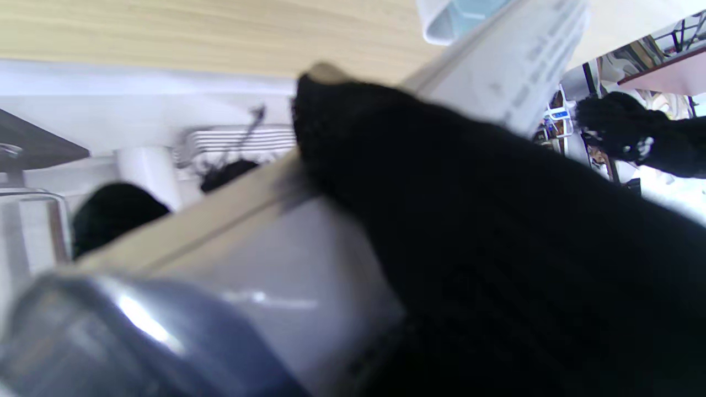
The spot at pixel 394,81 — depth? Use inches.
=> About 23.9 inches.
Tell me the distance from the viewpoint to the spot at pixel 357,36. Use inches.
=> About 16.3 inches.
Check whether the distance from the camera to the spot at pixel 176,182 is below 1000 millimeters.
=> Yes.
